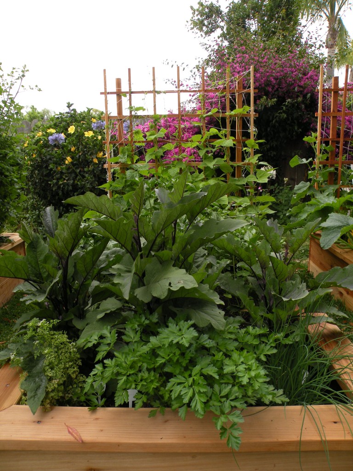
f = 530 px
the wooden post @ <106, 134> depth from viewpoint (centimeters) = 436
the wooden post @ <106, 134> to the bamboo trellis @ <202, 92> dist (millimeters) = 867
